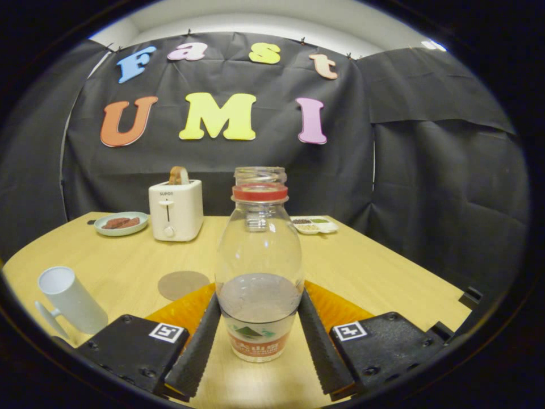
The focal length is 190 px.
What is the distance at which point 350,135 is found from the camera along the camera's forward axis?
920 millimetres

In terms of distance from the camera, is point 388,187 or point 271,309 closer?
point 271,309

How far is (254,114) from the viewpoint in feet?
2.54

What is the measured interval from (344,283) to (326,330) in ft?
0.90

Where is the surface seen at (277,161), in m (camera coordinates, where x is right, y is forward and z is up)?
(0.026, 0.829, 0.224)

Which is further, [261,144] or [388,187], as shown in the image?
[388,187]

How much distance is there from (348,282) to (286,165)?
0.66 meters

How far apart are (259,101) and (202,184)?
0.53 metres

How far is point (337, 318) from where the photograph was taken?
8.0cm

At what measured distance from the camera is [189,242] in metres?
0.43

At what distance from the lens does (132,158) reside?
25.52 inches

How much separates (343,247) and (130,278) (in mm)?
496

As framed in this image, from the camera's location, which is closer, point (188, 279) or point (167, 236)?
point (188, 279)

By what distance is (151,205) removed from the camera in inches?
15.45

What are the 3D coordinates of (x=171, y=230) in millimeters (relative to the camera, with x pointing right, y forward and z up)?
(-249, 408, -72)

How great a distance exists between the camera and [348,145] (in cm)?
92.2

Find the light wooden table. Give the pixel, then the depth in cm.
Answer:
(378,272), 32.9 cm

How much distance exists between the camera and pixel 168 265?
0.31 m
